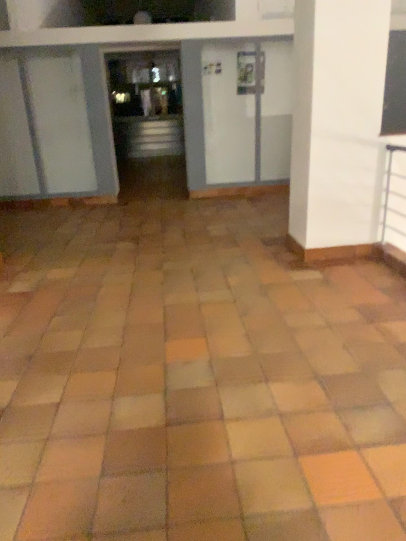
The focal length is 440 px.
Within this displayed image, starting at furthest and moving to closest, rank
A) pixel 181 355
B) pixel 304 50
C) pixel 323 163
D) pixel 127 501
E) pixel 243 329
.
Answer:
pixel 323 163
pixel 304 50
pixel 243 329
pixel 181 355
pixel 127 501

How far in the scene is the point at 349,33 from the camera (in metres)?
3.31

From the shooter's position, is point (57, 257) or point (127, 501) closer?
point (127, 501)

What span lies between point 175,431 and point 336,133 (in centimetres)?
268

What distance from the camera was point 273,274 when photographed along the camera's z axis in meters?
3.66

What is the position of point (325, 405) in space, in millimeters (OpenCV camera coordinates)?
(572, 654, 2057)

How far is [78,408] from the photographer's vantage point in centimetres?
212

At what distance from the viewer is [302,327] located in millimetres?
2787

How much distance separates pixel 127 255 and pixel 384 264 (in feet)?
7.63

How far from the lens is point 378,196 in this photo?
3770mm

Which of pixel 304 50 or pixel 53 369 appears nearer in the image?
pixel 53 369

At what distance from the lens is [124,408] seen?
82.7 inches

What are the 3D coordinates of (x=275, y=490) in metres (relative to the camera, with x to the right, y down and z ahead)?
(0.26, 0.82, 1.61)

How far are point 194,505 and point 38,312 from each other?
6.66 ft

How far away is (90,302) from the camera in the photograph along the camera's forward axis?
329 centimetres

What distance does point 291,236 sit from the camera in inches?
163

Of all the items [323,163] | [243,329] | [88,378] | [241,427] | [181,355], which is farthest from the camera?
[323,163]

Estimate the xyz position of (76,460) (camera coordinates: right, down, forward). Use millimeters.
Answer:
(-510, 794, 1798)

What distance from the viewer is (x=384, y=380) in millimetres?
2215

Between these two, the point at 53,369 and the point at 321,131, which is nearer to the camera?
the point at 53,369

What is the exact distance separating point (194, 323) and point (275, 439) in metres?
1.15

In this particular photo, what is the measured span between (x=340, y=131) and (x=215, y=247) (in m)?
1.57

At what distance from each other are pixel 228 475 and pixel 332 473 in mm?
390
